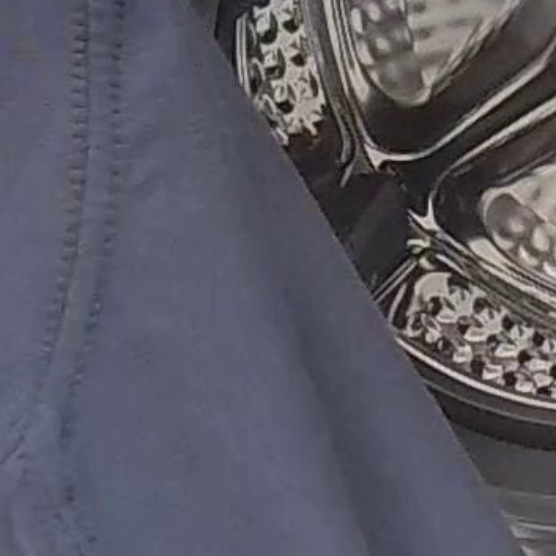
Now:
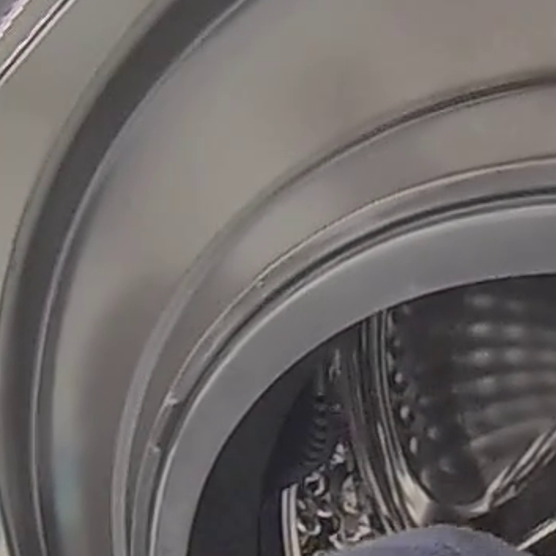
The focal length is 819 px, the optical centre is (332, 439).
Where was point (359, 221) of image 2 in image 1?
out of view
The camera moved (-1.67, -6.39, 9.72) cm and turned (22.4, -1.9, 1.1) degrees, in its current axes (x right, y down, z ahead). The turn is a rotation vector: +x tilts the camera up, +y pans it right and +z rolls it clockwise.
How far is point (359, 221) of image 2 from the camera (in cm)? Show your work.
In image 1: out of view, so can't triangulate
Estimated depth ≈ 18.0 cm
